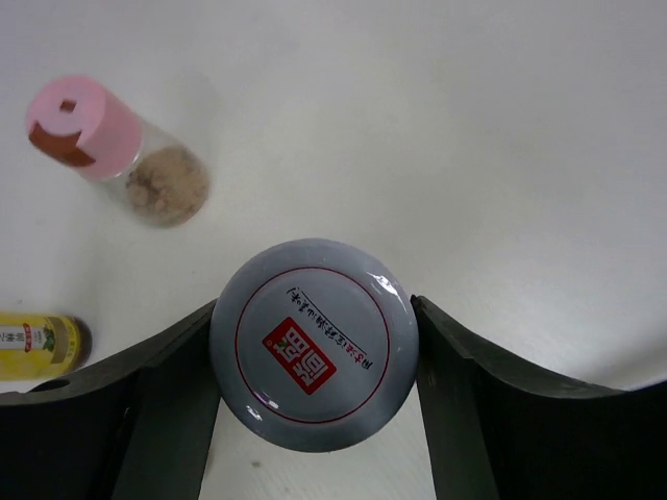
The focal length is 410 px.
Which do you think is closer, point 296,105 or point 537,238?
point 537,238

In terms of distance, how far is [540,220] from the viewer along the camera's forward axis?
26.7cm

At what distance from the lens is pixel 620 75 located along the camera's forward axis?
11.02 inches

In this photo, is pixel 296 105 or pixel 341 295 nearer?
pixel 341 295

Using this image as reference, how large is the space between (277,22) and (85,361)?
296mm

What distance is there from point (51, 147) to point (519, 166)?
27.7cm

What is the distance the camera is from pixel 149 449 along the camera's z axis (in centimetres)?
8.1

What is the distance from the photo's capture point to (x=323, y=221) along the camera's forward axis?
288 mm

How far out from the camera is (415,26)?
31.1 centimetres

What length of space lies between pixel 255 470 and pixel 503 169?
0.255 metres

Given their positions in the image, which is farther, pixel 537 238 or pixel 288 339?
pixel 537 238

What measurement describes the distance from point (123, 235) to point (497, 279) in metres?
0.268

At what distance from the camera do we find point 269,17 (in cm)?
33.2

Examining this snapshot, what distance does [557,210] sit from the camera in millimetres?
266

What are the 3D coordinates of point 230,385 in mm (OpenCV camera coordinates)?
(-28, 36, 111)

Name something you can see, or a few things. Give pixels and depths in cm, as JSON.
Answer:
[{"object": "pink-lidded jar", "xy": [104, 146], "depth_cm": 21.3}]

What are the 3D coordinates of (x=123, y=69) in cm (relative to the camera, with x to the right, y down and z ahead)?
(-17.8, -15.4, 34.2)

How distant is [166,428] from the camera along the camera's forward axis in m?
0.089
